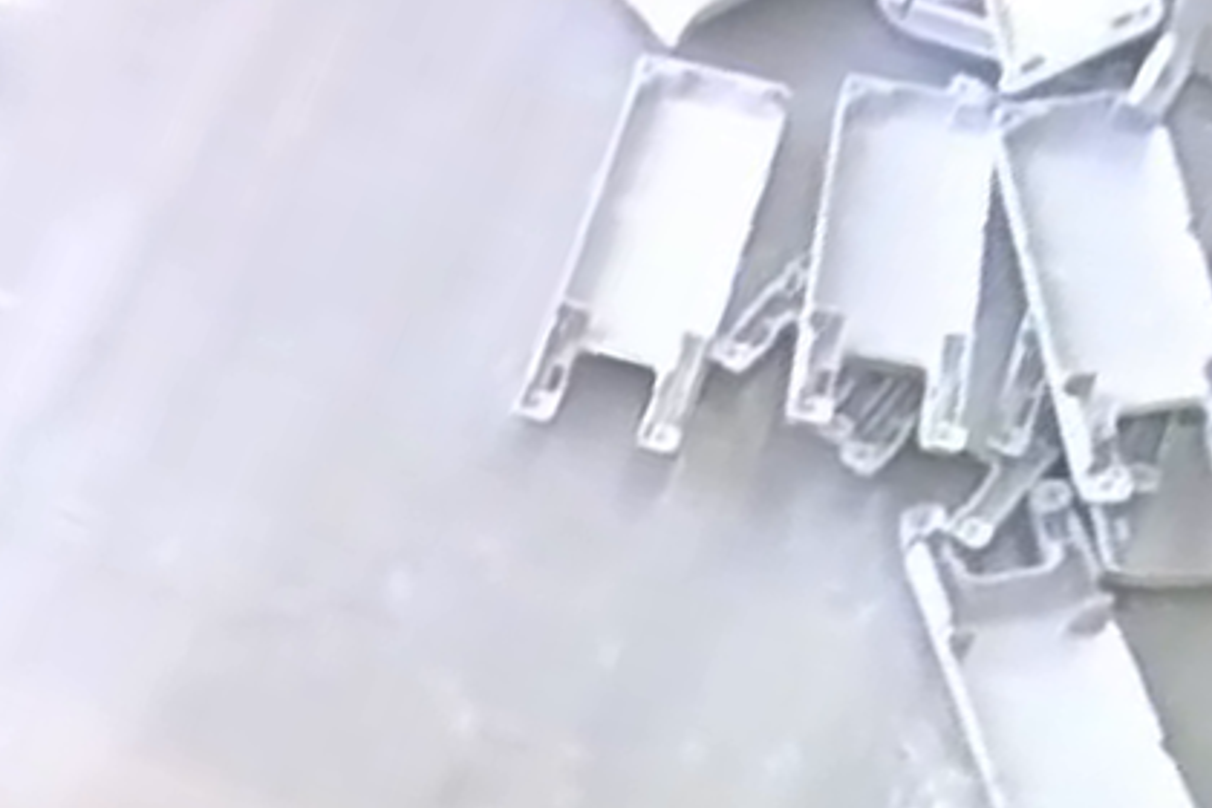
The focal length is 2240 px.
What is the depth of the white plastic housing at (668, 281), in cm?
54.6
